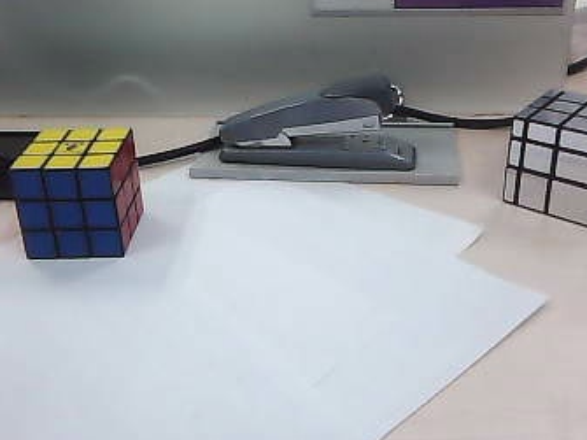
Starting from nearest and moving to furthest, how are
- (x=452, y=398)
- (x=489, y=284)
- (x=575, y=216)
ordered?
(x=452, y=398), (x=489, y=284), (x=575, y=216)

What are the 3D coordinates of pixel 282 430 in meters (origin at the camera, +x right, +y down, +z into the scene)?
(-0.004, 0.086, 0.333)

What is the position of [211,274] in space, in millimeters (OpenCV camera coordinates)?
(-45, 30, 436)

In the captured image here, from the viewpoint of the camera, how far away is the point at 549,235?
1.516 ft

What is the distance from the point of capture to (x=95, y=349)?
0.38 meters

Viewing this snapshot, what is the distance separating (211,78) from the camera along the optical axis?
0.63 m

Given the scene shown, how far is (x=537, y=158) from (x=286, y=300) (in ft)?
0.58

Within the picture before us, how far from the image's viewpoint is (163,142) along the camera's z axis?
0.60 meters

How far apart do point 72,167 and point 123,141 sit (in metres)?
0.04

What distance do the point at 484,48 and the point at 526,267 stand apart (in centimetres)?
22.1

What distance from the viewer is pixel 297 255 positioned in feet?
1.48

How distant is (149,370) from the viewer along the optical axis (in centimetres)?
36.8

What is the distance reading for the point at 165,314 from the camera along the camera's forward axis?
0.41 metres

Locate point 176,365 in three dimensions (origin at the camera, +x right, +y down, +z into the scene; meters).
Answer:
(-0.054, 0.067, 0.370)

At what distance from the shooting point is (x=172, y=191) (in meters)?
0.53

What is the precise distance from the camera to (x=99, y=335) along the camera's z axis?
0.39m

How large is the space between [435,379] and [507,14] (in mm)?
323

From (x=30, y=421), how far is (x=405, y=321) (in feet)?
0.59

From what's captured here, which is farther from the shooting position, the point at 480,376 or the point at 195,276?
the point at 195,276

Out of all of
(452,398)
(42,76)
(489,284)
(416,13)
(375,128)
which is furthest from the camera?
(42,76)

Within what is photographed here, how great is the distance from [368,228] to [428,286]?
2.58 inches

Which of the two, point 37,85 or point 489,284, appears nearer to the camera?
point 489,284
